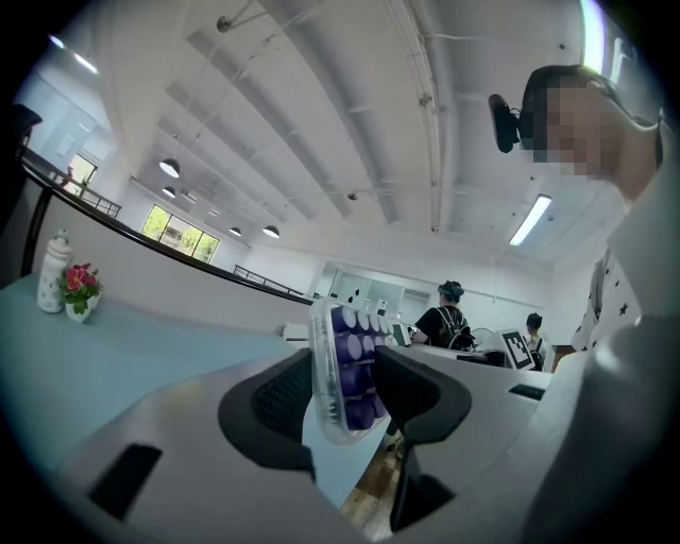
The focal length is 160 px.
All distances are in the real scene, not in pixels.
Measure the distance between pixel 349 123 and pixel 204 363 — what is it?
113.28 inches

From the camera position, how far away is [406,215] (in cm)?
357.2

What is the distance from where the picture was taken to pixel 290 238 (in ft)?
17.936

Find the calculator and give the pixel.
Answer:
(345, 367)

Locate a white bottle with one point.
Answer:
(52, 272)

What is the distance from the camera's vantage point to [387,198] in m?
3.310

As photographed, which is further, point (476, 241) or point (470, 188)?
point (476, 241)

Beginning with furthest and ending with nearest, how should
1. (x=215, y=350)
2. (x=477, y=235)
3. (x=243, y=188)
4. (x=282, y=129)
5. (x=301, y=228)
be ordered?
(x=301, y=228) → (x=243, y=188) → (x=477, y=235) → (x=282, y=129) → (x=215, y=350)

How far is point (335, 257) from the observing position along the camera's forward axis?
14.413ft

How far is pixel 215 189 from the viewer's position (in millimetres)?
4418

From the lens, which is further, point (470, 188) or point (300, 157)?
point (300, 157)

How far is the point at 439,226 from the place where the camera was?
3060 millimetres

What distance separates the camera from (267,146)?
2.804 meters

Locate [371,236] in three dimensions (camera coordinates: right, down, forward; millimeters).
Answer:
(814, -860, 4125)

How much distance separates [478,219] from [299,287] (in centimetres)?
478.9

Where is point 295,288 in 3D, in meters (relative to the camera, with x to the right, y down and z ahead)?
(-1.358, 0.595, 4.788)

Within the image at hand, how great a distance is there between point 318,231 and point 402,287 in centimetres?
324.4

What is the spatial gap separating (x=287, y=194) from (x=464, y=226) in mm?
4581

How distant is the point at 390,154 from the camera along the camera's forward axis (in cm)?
227.2
